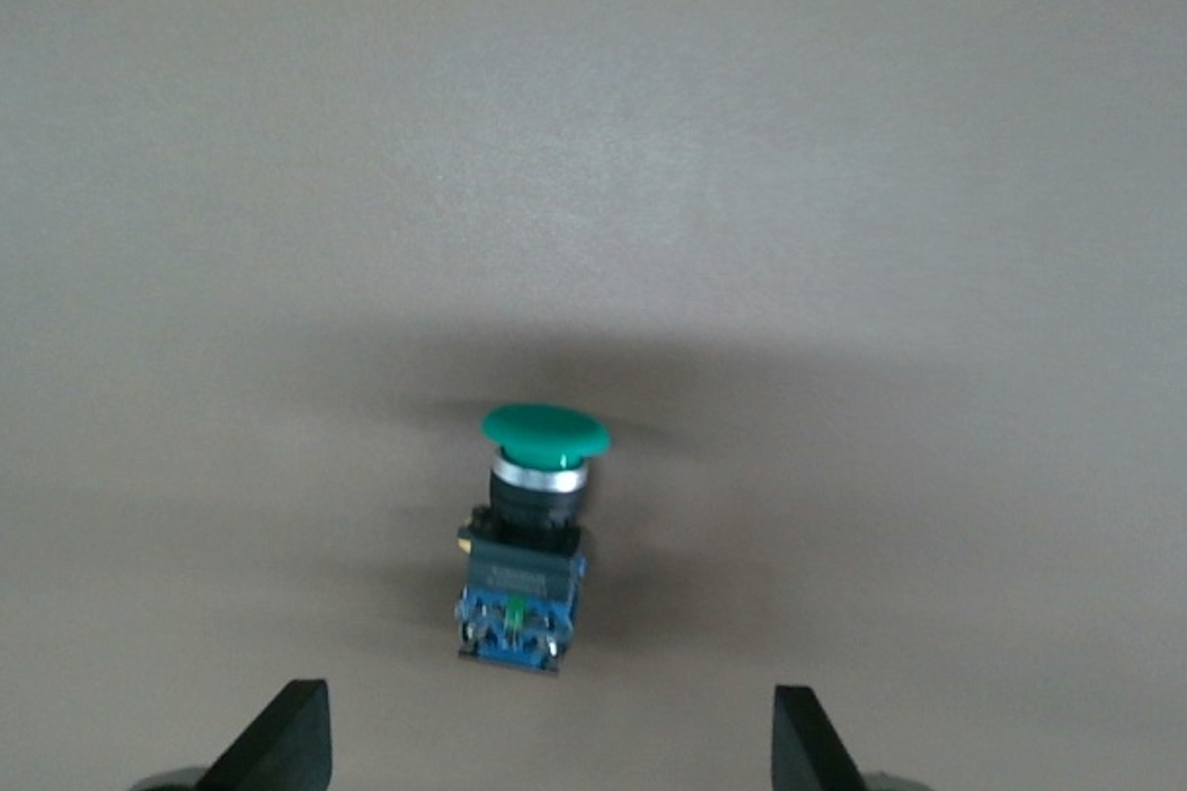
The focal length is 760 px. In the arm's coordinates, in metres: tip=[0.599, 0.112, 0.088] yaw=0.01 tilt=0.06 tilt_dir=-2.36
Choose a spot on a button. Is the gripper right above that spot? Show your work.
Button: pixel (532, 545)
Spot straight below the gripper: (581, 584)
Gap right in the picture ≈ -0.014 m
Gap up in the picture ≈ 0.014 m
Picture right, in the arm's axes = (cos(yaw), sin(yaw)) = (cos(0.01), sin(0.01)) = (1.000, 0.010)
Picture up, in the arm's axes = (-sin(yaw), cos(yaw)) = (-0.010, 1.000)
Move = gap right × picture right + gap up × picture up = -0.014 × (1.000, 0.010) + 0.014 × (-0.010, 1.000) = (-0.014, 0.014) m
Target = tip + move = (0.599, 0.112) + (-0.014, 0.014) = (0.585, 0.126) m
Length of the move = √((-0.014)² + 0.014²) = 0.01980 m
Lined up (within 0.02 m)? 0.01980 < 0.02, so yes
